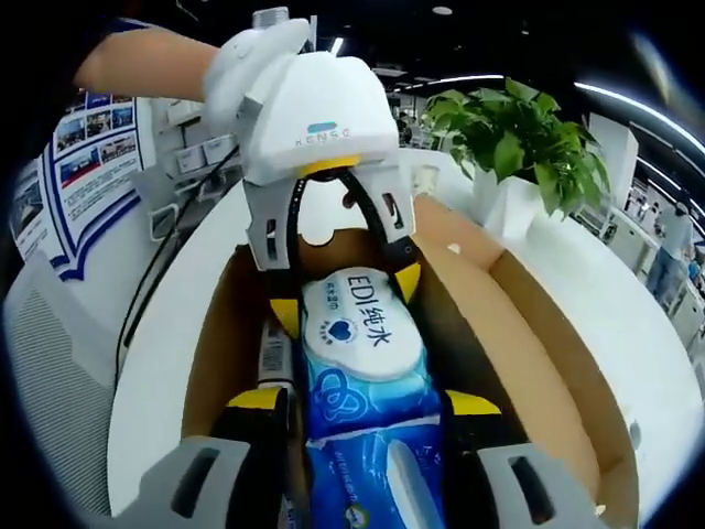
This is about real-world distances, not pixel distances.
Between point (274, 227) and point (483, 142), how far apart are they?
1.261ft

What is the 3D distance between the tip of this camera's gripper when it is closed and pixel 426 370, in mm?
30

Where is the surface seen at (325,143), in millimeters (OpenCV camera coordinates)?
(-13, -48, 70)

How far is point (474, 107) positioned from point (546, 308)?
1.201ft

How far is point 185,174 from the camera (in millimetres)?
1508

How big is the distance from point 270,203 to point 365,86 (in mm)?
91

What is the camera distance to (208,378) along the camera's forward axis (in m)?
0.106

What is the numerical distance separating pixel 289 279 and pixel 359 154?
102 millimetres

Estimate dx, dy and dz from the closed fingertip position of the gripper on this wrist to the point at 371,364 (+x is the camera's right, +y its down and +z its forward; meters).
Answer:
(-0.006, -0.008, 0.003)

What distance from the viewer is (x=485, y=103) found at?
268 mm

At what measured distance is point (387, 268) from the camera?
0.565ft

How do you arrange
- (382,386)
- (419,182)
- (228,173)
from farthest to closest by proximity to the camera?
(228,173) → (419,182) → (382,386)

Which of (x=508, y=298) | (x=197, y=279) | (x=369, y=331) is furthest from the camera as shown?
(x=197, y=279)

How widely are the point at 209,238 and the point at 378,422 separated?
17.62 inches

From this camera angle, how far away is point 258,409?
0.076m

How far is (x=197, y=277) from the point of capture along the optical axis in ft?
0.959

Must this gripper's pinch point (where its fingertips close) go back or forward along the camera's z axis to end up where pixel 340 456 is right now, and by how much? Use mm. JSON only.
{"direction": "back", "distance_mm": 32}

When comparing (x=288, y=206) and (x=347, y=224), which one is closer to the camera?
(x=288, y=206)

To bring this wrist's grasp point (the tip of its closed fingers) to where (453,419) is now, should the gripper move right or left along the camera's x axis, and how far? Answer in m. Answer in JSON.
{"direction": "right", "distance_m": 0.022}

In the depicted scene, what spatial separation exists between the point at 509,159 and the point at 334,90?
0.294m

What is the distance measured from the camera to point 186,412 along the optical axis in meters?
0.075

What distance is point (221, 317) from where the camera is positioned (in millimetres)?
139

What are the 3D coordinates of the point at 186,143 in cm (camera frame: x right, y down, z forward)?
(-176.2, -139.2, 149.8)

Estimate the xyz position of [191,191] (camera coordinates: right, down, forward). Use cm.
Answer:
(-160.0, -85.6, 160.1)

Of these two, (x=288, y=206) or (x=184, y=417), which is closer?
(x=184, y=417)

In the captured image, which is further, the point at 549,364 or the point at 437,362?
the point at 549,364

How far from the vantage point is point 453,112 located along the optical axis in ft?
1.075
